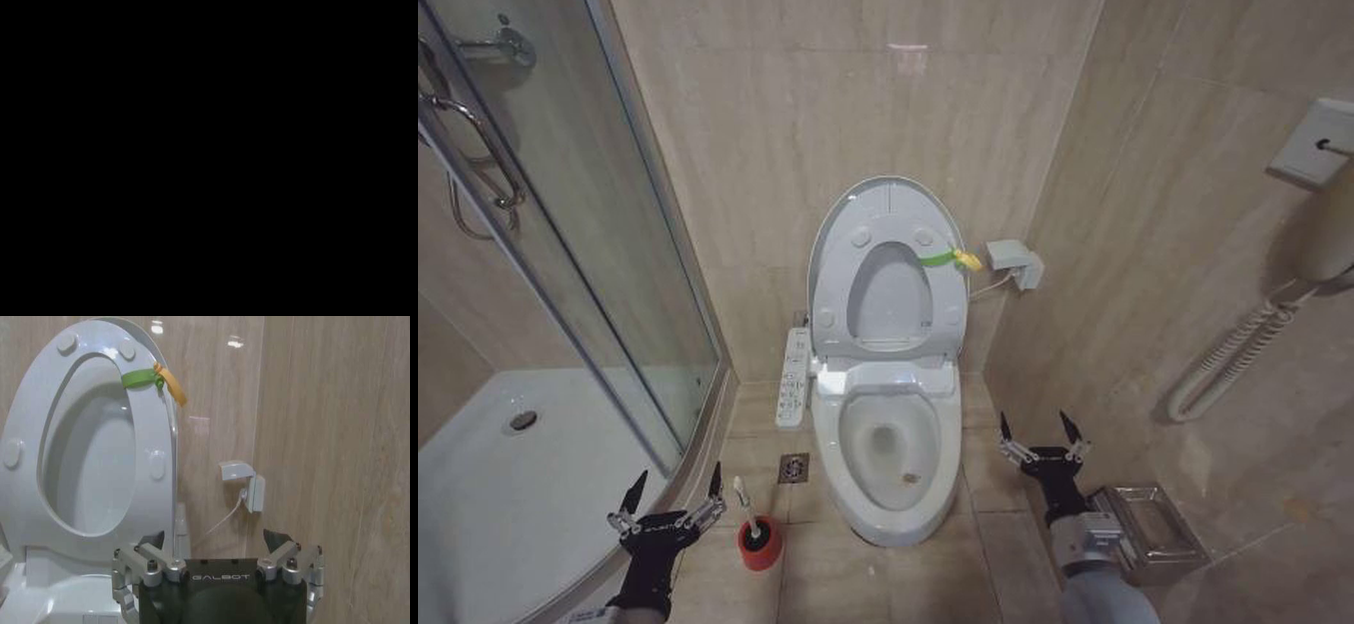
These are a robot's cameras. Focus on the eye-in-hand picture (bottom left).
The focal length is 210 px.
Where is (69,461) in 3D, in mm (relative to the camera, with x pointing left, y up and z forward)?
(332, 24, 498)

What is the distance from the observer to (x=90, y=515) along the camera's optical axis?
52.7cm

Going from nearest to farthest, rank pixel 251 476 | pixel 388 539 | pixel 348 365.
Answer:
pixel 388 539 < pixel 348 365 < pixel 251 476

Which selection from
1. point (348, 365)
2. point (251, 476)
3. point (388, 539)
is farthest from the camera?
point (251, 476)

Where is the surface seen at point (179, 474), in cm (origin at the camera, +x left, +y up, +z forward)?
(11.4, 0.1, 84.4)

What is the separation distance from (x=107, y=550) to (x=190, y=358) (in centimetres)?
60.1

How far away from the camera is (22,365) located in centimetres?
77.5

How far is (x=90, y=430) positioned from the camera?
1.737 feet

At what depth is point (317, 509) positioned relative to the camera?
48.1 cm

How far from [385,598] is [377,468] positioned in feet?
0.48

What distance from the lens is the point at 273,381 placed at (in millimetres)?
755

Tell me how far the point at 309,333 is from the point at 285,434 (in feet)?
0.71

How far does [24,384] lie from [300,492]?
2.222 ft

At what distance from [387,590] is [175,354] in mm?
789

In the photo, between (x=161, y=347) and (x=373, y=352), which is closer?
(x=373, y=352)

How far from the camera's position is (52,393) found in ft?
1.47

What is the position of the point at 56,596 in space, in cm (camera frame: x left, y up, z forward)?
(32.9, -19.7, 45.2)

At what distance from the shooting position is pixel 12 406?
43.7 centimetres

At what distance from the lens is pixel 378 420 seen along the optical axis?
0.33m

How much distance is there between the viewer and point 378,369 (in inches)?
13.26

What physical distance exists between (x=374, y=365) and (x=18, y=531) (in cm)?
73.3

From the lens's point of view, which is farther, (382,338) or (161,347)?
(161,347)

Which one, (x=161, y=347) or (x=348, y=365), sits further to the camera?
(x=161, y=347)
